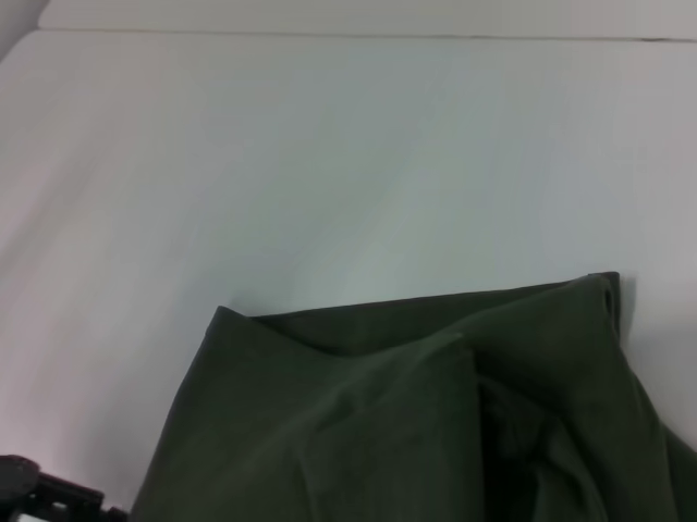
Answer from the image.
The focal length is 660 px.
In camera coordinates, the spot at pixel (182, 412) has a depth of 38.3 cm.
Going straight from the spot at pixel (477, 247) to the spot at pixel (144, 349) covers 22.8 cm.
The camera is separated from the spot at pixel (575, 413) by 27.2 cm.
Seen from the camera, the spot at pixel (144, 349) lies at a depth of 43.5 cm.
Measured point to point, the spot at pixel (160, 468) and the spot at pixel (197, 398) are 4.2 cm apart.
